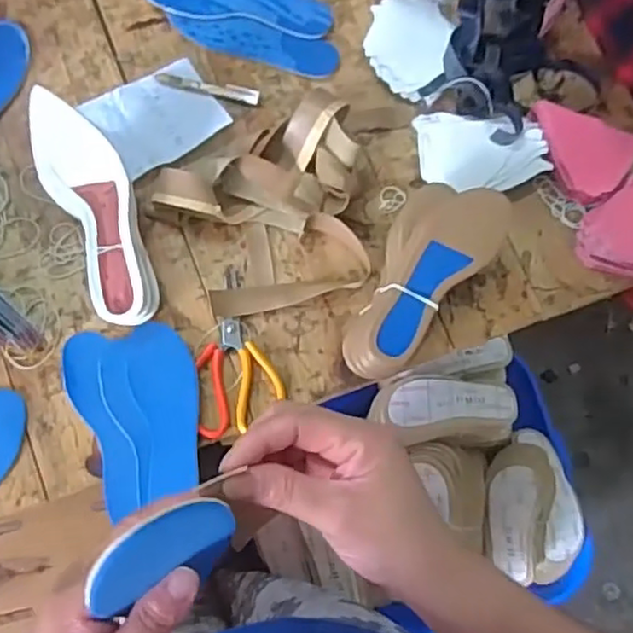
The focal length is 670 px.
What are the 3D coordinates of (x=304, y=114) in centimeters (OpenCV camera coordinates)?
(-1.6, -23.8, 82.4)

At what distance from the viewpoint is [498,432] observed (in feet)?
3.951

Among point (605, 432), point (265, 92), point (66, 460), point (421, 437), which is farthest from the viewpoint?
point (605, 432)

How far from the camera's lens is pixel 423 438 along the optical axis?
1140 millimetres

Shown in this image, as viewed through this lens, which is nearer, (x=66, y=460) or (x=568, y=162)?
(x=66, y=460)

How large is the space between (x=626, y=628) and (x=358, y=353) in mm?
1135

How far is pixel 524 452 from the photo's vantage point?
120.7 centimetres

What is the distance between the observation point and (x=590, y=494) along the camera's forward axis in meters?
1.507

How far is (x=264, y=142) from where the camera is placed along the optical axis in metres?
0.824

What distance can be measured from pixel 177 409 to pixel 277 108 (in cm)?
41.1

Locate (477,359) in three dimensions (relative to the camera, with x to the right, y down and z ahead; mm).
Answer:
(283, 79, 1223)

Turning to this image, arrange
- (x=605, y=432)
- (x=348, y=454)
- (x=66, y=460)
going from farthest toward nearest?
(x=605, y=432) > (x=66, y=460) > (x=348, y=454)

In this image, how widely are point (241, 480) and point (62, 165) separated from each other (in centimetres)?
52.2

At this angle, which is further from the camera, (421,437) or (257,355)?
(421,437)

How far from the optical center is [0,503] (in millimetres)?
683

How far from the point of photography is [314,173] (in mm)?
822

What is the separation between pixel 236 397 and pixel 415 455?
1.530 ft

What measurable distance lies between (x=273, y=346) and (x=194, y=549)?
47.4 cm

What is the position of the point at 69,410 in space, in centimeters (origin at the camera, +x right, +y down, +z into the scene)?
(-27.7, 10.5, 72.2)

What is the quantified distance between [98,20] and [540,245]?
634 mm

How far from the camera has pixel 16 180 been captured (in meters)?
0.806

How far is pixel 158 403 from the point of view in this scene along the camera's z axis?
0.721 m

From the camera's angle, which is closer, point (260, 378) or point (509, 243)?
point (260, 378)
